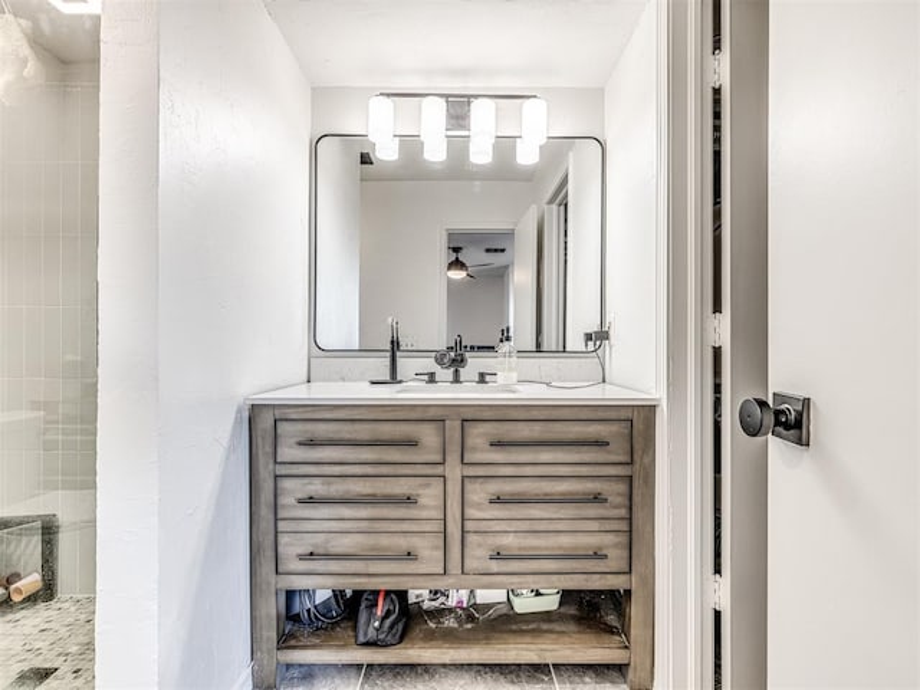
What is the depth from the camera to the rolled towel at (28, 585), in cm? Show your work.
Opposite edges: (9, 596), (42, 578)
Physical span across the line of sight ≈ 10.4 cm
Apparent span = √((42 − 9)² + (596 − 578)²) = 38 px
Focal length ≈ 500 px
Distance from the camera = focal length × physical span ÷ apparent span = 500 × 10.4 ÷ 38 = 136.8 cm
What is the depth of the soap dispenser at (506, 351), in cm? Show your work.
Opposite edges: (506, 326), (507, 384)
Physical span across the line of sight ≈ 25.4 cm
Apparent span = √((507 − 506)² + (384 − 326)²) = 58 px
Distance from the camera = focal length × physical span ÷ apparent span = 500 × 25.4 ÷ 58 = 219.0 cm
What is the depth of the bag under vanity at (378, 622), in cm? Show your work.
Opposite edges: (382, 590), (382, 647)
Physical span across the line of sight ≈ 18.1 cm
Apparent span = 647 − 590 = 57 px
Distance from the camera = focal length × physical span ÷ apparent span = 500 × 18.1 ÷ 57 = 158.8 cm
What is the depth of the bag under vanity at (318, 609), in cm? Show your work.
Opposite edges: (285, 609), (350, 609)
Physical span across the line of sight ≈ 22.3 cm
Apparent span = 350 − 285 = 65 px
Distance from the camera = focal length × physical span ÷ apparent span = 500 × 22.3 ÷ 65 = 171.5 cm
